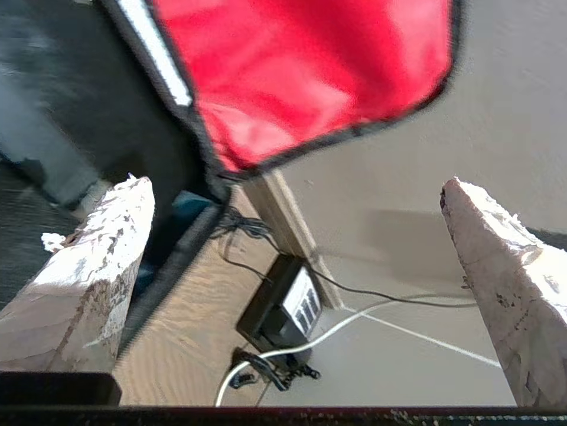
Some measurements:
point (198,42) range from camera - 231 mm
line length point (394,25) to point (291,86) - 74 mm
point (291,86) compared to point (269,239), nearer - Point (291,86)
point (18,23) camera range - 171 mm
